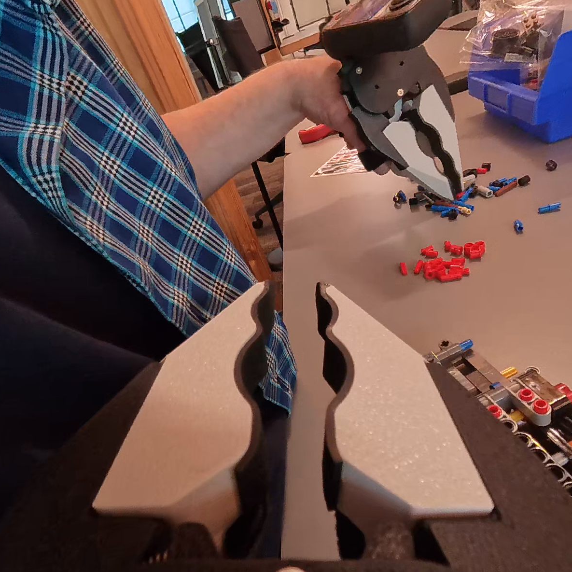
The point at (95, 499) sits 0.061 metres from the camera.
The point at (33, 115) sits 0.195 metres from the camera.
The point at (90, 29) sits 0.252 metres from the camera.
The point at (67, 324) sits 0.191 metres from the camera.
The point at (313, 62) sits 0.400 metres from the camera.
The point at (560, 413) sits 0.159 metres from the camera.
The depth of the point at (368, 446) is 0.071 metres.
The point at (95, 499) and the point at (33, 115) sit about 0.196 metres from each other.
